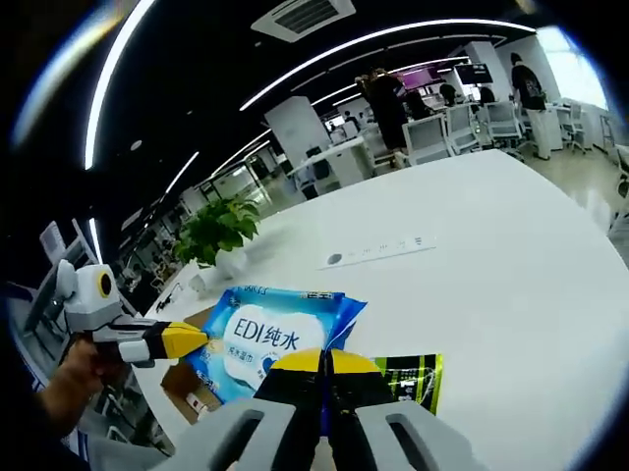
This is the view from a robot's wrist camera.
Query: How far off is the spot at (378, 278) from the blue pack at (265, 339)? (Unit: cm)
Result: 29.1 cm
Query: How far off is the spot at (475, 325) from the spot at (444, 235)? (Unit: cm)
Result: 22.8 cm
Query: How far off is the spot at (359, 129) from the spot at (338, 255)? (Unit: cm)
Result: 553.2 cm
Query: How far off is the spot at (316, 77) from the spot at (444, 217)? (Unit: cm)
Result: 551.2 cm
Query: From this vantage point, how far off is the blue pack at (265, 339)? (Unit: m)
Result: 0.156 m
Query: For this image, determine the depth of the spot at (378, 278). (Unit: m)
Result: 0.400 m
